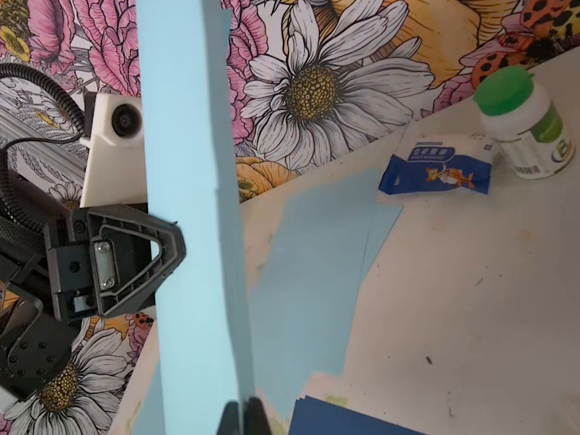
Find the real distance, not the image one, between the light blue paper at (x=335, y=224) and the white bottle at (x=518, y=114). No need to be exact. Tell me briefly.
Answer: About 28 centimetres apart.
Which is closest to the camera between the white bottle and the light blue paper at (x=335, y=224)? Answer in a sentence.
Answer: That would be the white bottle.
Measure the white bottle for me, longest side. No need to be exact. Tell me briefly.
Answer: Around 11 centimetres, longest side.
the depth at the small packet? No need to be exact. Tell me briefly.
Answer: Roughly 40 centimetres.
